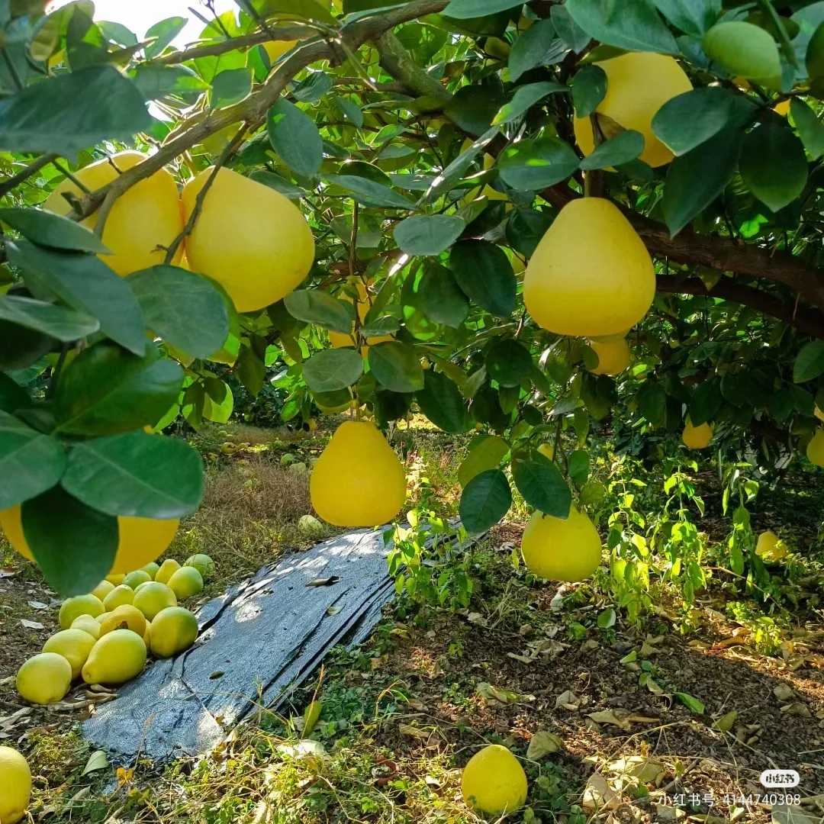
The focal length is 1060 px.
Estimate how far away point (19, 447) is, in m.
0.774
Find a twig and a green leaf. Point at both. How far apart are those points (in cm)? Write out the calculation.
Twig: pixel (204, 192), depth ≈ 106.7 cm
Green leaf: pixel (135, 476), depth ≈ 78.1 cm
Gap in the image plane ≈ 27.0 cm
Depth gap = 106.7 - 78.1 = 28.6 cm
Distance = sqrt(gap in the image plane^2 + depth gap^2) = sqrt(27.0^2 + 28.6^2) = 39.3 cm
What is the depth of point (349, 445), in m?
1.513
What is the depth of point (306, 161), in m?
1.191
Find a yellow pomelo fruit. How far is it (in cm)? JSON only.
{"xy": [247, 239], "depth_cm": 107.4}
